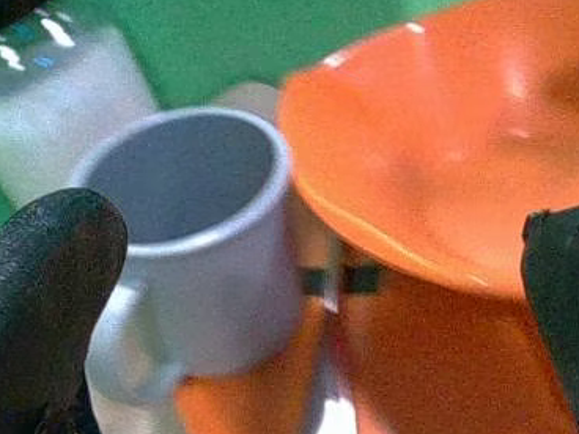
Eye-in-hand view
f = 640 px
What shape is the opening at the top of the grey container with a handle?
Round.

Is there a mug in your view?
Yes, there is a grey mug between your gripper's fingers.

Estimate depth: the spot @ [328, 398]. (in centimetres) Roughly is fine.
23 cm

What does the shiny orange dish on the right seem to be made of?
It seems to be made of glossy plastic.

